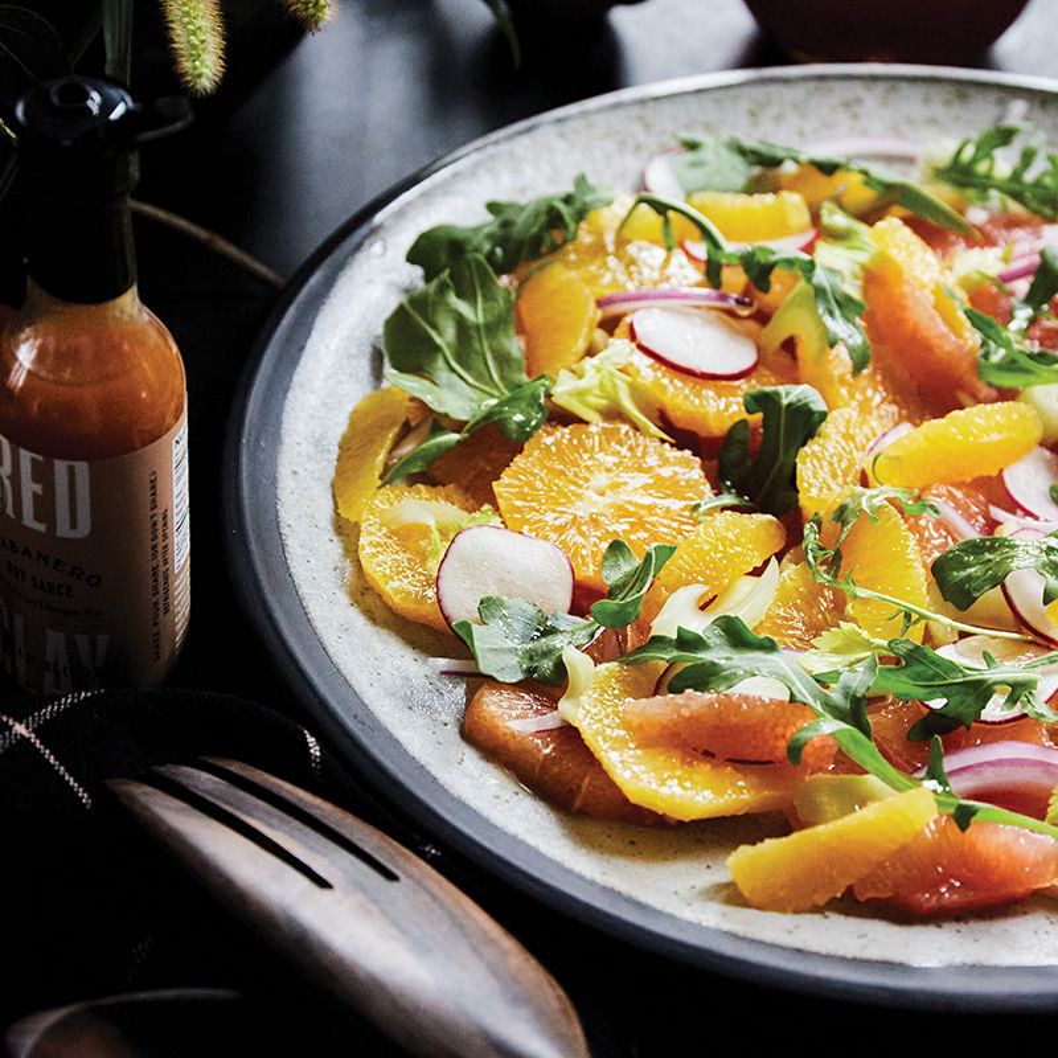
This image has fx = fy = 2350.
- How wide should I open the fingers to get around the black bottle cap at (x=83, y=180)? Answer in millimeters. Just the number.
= 26
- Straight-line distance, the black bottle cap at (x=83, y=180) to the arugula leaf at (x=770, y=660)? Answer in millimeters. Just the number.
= 210
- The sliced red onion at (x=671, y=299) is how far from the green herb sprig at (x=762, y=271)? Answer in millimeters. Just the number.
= 29
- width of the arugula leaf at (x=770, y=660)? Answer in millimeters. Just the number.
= 26
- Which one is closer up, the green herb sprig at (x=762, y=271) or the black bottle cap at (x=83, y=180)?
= black bottle cap
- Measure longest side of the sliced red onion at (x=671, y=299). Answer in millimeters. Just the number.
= 48
